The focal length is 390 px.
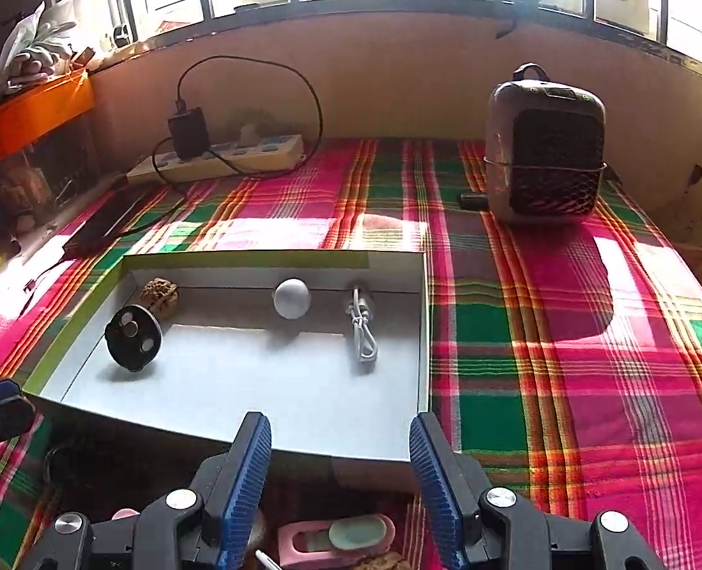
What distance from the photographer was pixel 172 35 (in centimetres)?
48.7

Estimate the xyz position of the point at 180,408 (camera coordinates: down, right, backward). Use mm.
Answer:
(72, -102, -210)

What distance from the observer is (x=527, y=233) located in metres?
0.34

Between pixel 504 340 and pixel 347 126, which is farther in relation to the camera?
pixel 347 126

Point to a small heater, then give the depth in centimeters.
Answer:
(546, 151), 29.2 centimeters

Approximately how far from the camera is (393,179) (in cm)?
43.6

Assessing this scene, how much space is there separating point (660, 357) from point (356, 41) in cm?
51.3

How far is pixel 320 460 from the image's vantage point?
150 mm

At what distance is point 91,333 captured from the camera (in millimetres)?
249

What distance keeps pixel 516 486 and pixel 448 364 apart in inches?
3.32

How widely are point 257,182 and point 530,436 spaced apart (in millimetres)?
404

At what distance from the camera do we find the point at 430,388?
0.21 metres

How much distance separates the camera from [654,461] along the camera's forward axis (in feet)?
0.51

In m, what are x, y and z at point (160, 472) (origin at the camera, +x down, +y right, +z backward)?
(0.100, -0.103, -0.177)

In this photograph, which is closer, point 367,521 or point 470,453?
point 367,521

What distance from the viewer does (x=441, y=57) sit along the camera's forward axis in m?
0.47

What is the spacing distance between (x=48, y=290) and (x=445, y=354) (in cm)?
39.7
